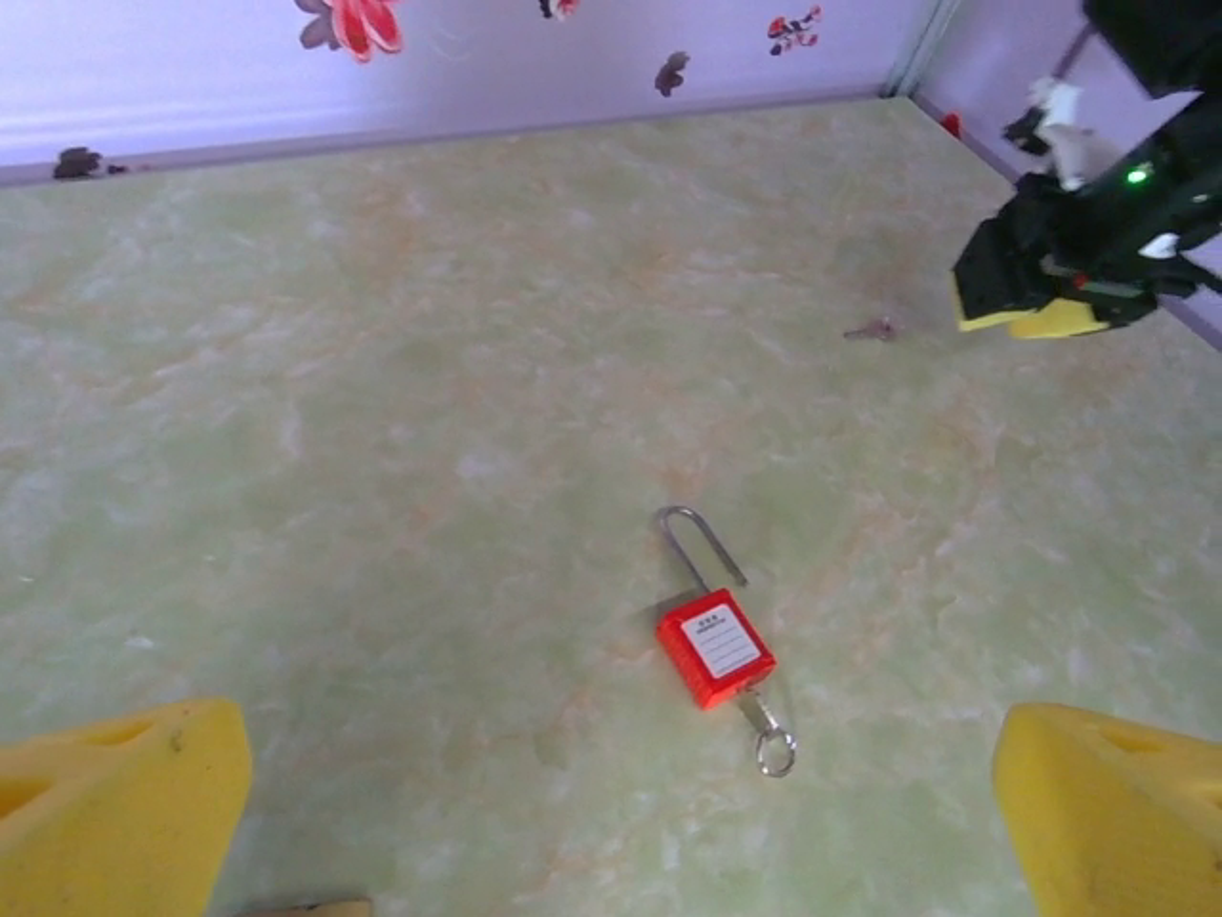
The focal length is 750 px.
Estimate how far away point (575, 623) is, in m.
0.366
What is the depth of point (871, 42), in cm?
79.0
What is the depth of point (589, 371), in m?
0.473
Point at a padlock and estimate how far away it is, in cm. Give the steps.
Position in the image: (711, 640)
Endpoints: (672, 660), (754, 631)
Size in pixels = sqrt((754 - 672)^2 + (660 - 631)^2) = 87 px
Actual size: about 4.2 cm
Depth = focal length * actual size / size in pixels = 750 * 4.2 / 87 = 36.2 cm
